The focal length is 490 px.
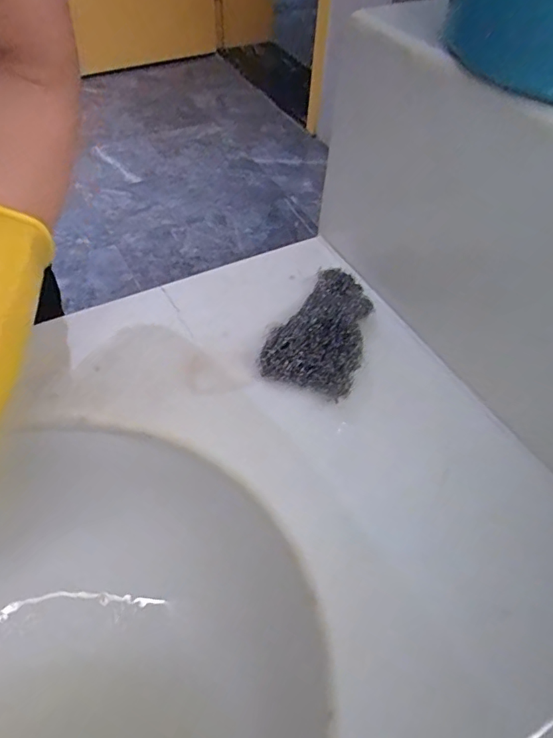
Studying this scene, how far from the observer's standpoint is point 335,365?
371 mm

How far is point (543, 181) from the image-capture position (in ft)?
0.965

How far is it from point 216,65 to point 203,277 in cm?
171.2

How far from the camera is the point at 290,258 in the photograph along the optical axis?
0.478 m

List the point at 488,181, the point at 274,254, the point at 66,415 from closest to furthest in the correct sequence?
the point at 488,181 → the point at 66,415 → the point at 274,254

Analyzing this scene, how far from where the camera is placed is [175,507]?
377mm

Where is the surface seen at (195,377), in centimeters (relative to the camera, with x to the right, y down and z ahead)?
(-6.5, 0.7, 39.1)

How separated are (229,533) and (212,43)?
1926mm

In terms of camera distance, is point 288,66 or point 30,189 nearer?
point 30,189

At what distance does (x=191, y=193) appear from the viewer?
143.6cm

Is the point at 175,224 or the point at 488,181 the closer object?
the point at 488,181

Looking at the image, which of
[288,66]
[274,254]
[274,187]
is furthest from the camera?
[288,66]

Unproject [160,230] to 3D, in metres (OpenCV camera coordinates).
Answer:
(-0.325, -0.389, 1.362)

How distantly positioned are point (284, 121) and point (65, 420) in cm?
153.9

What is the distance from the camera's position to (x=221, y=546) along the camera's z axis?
1.216 ft

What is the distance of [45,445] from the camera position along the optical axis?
376 mm

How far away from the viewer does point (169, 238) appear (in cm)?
134.0

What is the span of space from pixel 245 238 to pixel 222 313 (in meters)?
0.980

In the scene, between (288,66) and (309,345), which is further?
(288,66)

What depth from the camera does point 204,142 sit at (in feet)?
5.186

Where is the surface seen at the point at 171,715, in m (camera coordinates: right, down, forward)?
(-0.079, 0.260, 0.365)

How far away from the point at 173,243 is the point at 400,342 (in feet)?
3.399

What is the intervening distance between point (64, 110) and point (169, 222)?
113.4 cm
